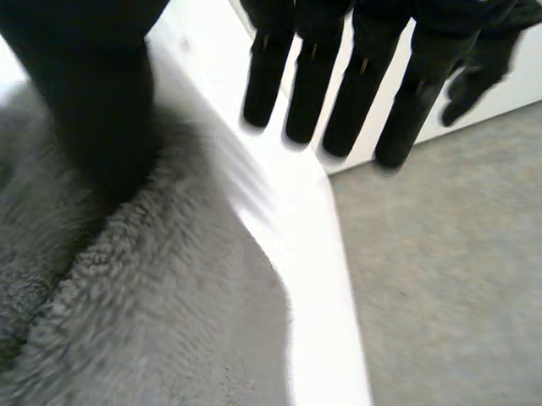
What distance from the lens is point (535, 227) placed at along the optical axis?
61.7 centimetres

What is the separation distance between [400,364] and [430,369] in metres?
0.049

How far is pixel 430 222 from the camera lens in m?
0.719

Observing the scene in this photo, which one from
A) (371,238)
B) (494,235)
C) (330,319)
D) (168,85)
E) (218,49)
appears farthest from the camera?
(371,238)

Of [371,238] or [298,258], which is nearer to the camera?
[298,258]

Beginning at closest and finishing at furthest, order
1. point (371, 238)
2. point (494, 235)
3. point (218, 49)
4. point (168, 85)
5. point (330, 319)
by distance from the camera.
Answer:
point (168, 85) → point (218, 49) → point (330, 319) → point (494, 235) → point (371, 238)

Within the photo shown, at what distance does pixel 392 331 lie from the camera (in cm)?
63.8

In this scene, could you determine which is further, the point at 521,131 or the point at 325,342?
the point at 521,131

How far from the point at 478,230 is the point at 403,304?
211 millimetres

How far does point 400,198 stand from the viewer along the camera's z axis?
0.787 metres

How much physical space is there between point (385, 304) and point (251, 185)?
44.7 cm

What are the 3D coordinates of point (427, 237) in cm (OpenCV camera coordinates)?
(33.8, 7.8, 70.5)

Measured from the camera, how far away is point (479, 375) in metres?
0.540

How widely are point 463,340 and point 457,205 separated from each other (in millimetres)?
278

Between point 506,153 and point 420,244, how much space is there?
10.90 inches

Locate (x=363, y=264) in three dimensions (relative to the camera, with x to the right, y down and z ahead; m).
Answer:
(0.212, 0.142, 0.742)

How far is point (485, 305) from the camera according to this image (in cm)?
58.8

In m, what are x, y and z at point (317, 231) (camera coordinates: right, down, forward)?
(0.089, 0.056, 0.607)

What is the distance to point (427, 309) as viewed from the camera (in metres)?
0.630

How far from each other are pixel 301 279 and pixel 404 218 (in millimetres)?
406

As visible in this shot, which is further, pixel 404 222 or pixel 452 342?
pixel 404 222

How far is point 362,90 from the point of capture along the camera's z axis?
0.135m

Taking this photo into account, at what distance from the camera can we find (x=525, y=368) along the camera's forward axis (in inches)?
20.45
